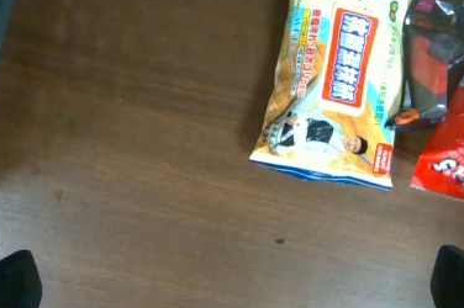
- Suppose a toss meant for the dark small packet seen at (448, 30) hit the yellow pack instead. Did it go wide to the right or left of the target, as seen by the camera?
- Left
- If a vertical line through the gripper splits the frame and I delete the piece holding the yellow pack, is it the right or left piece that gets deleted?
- Right
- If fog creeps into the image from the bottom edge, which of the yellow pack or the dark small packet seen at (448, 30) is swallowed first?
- The yellow pack
